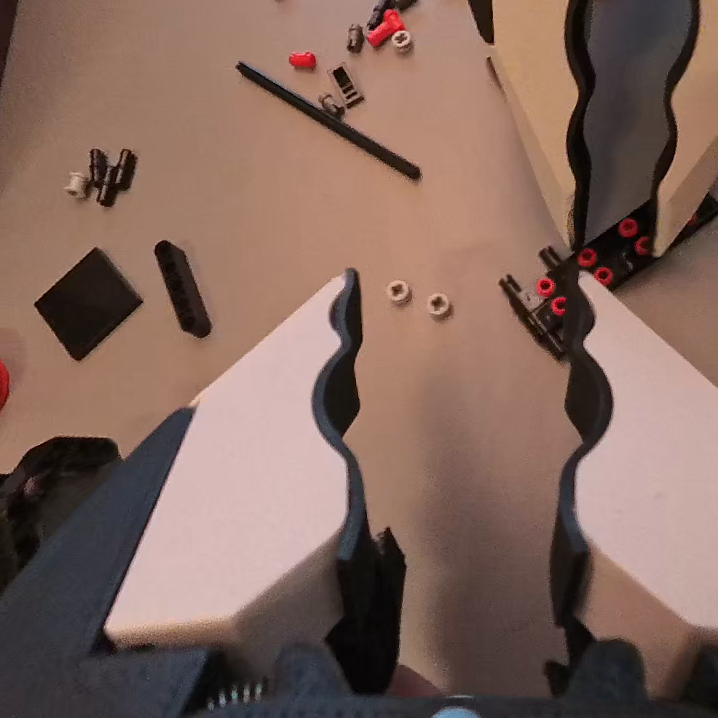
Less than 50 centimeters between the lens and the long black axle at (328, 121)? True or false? true
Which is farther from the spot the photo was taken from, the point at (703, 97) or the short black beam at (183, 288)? That would be the short black beam at (183, 288).
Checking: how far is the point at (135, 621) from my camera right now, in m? 0.069 meters, roughly.
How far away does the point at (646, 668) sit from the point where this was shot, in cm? Its depth is about 6.2 centimeters.
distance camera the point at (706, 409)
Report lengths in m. The point at (706, 409) sits about 0.083 meters away.
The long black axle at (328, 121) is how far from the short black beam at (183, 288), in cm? Roughly 8.2 centimeters in a straight line.
